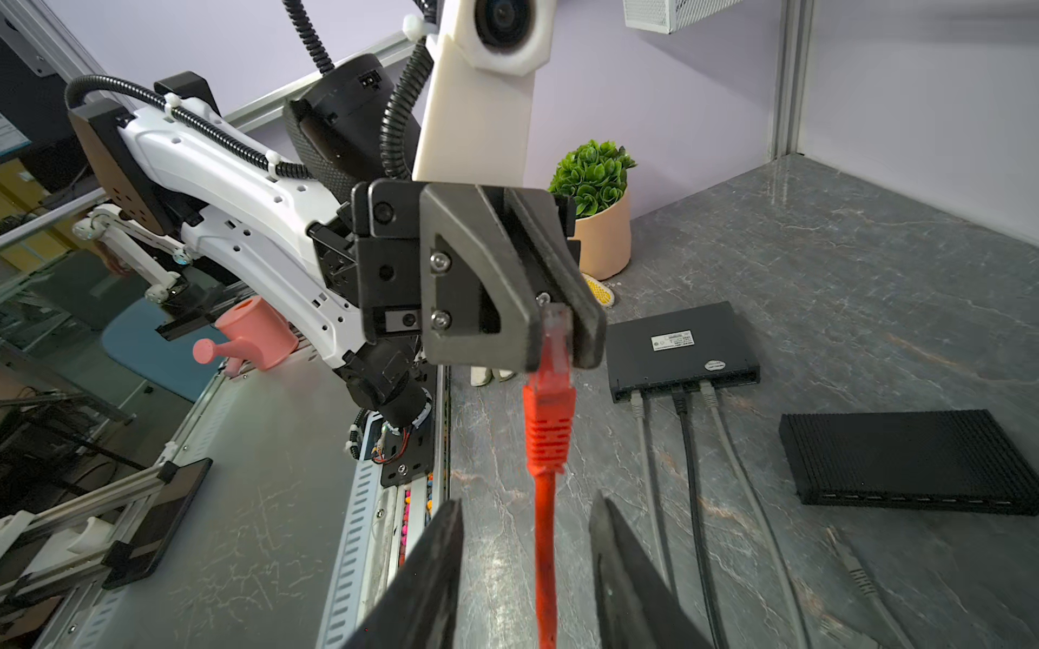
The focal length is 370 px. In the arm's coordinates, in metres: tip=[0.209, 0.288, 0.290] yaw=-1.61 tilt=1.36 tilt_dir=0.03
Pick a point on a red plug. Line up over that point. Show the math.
Red plug: pixel (547, 404)
Going straight down, the gripper lands at: (542, 550)
Error right in the picture: about 0.013 m
Error up in the picture: about 0.020 m
Picture right, in the arm's axes = (cos(yaw), sin(yaw)) = (cos(-1.61), sin(-1.61)) = (-0.039, -0.999)
Picture up, in the arm's axes = (-sin(yaw), cos(yaw)) = (0.999, -0.039)
Move = error right * picture right + error up * picture up = 0.013 * (-0.039, -0.999) + 0.020 * (0.999, -0.039) = (0.019, -0.014) m
New position = tip + move = (0.209, 0.288) + (0.019, -0.014) = (0.228, 0.274) m
Distance to move = sqrt(0.019^2 + (-0.014)^2) = 0.024 m
Lined up already (within 0.02 m)? 0.024 >= 0.02, so no
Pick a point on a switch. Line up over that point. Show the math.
Switch: pixel (683, 350)
Going straight down, the gripper lands at: (542, 550)
Error right in the picture: about 0.117 m
Error up in the picture: about 0.265 m
Picture right, in the arm's axes = (cos(yaw), sin(yaw)) = (cos(-1.61), sin(-1.61)) = (-0.039, -0.999)
Picture up, in the arm's axes = (-sin(yaw), cos(yaw)) = (0.999, -0.039)
Move = error right * picture right + error up * picture up = 0.117 * (-0.039, -0.999) + 0.265 * (0.999, -0.039) = (0.260, -0.127) m
New position = tip + move = (0.209, 0.288) + (0.260, -0.127) = (0.469, 0.161) m
Distance to move = sqrt(0.260^2 + (-0.127)^2) = 0.289 m
Lined up already (within 0.02 m)? 0.289 >= 0.02, so no
